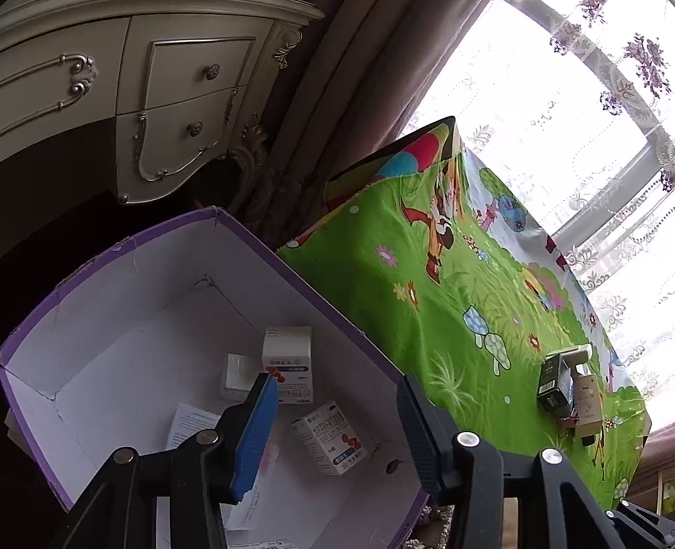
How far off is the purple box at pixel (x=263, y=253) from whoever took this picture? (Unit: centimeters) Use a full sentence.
The camera sees the purple box at pixel (x=263, y=253) at a depth of 25.3 centimeters.
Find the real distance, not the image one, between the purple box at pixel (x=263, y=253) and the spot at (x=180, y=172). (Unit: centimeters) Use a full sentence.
The estimated distance from the spot at (x=180, y=172) to the purple box at pixel (x=263, y=253) is 36.7 centimeters.
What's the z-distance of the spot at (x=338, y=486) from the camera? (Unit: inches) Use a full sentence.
In camera coordinates, the spot at (x=338, y=486) has a depth of 9.8 inches.
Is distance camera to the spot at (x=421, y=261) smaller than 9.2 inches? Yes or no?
No.
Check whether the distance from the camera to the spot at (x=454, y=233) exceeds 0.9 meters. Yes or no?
No.
